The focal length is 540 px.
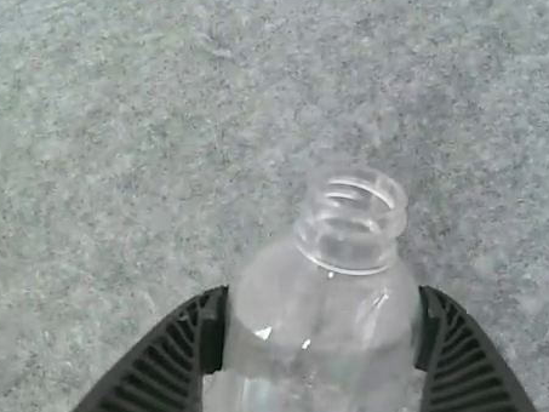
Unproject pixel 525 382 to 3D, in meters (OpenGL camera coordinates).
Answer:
(0.102, -0.072, -0.214)

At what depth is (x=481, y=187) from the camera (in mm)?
251

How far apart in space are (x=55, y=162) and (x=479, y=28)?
239 mm

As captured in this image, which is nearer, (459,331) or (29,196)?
(459,331)

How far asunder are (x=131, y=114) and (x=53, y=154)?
0.155 feet

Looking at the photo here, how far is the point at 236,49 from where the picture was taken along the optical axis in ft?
1.031

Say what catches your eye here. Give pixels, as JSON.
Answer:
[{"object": "uncapped clear bottle", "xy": [330, 291]}]

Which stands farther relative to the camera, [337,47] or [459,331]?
[337,47]

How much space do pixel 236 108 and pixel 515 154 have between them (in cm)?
14.5

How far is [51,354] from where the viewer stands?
0.876 ft

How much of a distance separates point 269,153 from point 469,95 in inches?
4.17

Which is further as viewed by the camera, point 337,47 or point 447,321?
point 337,47

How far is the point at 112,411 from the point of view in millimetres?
93

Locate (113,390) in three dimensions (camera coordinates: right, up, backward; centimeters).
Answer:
(-2.7, -3.2, -9.6)

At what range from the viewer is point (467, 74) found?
0.904 ft

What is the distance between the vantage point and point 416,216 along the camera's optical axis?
0.829 ft

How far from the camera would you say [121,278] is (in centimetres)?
27.5

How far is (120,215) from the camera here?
0.289 metres
